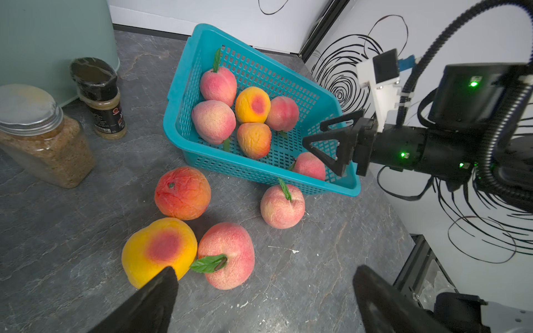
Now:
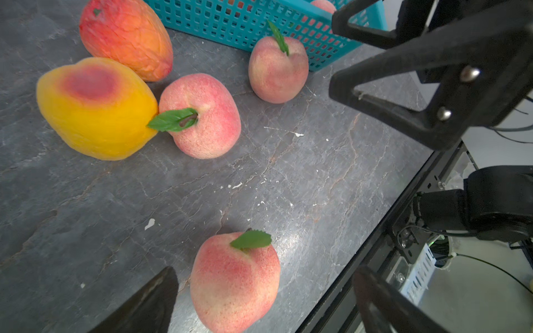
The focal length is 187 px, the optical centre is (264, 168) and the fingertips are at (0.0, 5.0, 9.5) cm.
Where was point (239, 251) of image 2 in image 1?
out of view
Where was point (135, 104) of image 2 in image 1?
[187, 255]
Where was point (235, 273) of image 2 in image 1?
out of view
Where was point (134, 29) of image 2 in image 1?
[193, 197]
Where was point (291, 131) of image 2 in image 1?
[289, 249]
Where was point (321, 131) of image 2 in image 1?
[313, 247]
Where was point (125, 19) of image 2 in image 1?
[189, 193]
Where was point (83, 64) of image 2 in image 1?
[159, 229]
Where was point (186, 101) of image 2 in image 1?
[221, 249]
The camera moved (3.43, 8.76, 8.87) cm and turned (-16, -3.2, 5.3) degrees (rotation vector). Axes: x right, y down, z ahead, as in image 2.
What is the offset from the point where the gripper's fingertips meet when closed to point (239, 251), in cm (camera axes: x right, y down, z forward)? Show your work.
Same point in image 1: out of view, so can't triangulate
Estimated depth ≈ 15.3 cm
Right of the camera ≈ -2.1 cm
Down from the camera ≈ 6.4 cm
From the fingertips = (right, down, depth) - fingertips = (-2.1, 6.4, 15.3) - (0.0, 5.0, 9.5) = (-2.1, 1.4, 5.8) cm
Would the fingertips close on that exact spot? no
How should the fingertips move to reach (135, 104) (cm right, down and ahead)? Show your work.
Same point in image 1: (187, 255)
Lens distortion: small, but non-square pixels can throw off triangulation
Estimated depth ≈ 15.3 cm
Right of the camera ≈ -10.6 cm
Down from the camera ≈ -4.9 cm
From the fingertips = (right, down, depth) - fingertips = (-10.6, -4.9, 15.3) - (0.0, 5.0, 9.5) = (-10.6, -9.9, 5.8) cm
Would the fingertips close on that exact spot? no
